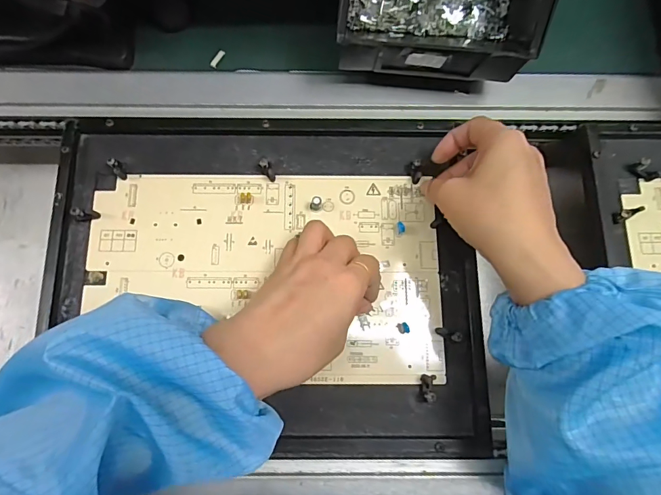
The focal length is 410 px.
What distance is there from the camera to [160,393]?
0.220 metres

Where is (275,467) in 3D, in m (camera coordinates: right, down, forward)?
(-0.041, 0.165, 0.302)

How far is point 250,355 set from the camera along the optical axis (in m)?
0.236

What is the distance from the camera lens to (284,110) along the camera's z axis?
35.8 cm

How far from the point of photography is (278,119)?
356 millimetres

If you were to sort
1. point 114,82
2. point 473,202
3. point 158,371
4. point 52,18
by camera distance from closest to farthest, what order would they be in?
point 158,371 → point 473,202 → point 52,18 → point 114,82

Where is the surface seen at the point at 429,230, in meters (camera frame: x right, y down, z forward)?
(0.083, -0.015, 0.355)

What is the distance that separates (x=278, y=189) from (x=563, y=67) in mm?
283

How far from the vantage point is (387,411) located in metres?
0.324

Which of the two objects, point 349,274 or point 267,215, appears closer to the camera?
point 349,274

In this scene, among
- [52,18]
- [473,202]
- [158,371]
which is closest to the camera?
[158,371]

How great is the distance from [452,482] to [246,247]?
239 millimetres

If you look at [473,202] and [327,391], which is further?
[327,391]

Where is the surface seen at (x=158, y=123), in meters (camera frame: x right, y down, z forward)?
(-0.153, -0.110, 0.355)

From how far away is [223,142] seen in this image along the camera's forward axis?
14.17 inches

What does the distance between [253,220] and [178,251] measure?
0.224 feet

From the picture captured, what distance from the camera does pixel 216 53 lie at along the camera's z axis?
37.1 cm

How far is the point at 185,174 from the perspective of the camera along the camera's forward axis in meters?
0.352

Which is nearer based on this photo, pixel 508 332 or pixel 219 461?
pixel 219 461

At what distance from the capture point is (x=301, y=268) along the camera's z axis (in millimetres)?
272

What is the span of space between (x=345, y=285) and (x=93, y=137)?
0.265 m

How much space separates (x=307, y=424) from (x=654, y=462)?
0.681 ft

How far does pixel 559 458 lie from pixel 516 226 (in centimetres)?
13.3
